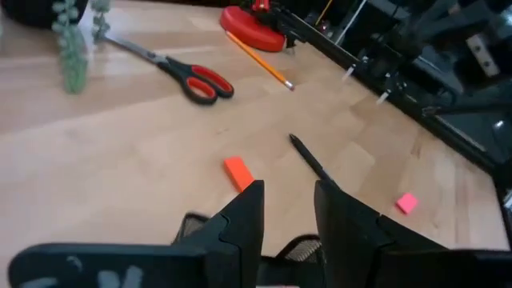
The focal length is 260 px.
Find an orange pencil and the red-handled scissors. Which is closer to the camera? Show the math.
Orange pencil: pixel (246, 48), depth: about 49.5 cm
Red-handled scissors: pixel (198, 79), depth: about 33.8 cm
Comparison: 33.8 < 49.5
Answer: red-handled scissors
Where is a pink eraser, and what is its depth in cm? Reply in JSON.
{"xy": [408, 202], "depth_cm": 35.3}
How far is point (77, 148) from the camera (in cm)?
21.0
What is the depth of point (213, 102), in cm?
32.5
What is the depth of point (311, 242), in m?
0.188
